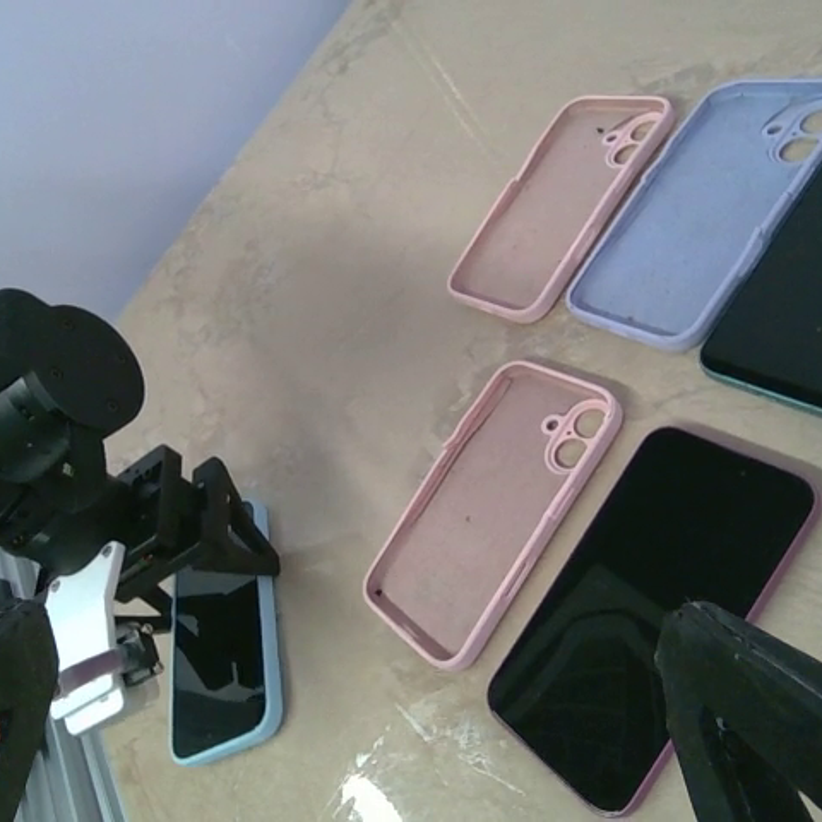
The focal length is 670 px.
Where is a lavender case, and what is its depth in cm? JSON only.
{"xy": [699, 218], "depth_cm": 33.2}
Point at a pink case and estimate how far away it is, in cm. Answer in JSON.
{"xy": [475, 530], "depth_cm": 33.2}
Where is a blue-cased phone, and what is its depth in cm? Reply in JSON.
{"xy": [226, 672], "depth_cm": 38.3}
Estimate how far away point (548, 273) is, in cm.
38.2
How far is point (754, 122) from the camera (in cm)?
33.8
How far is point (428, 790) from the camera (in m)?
0.292
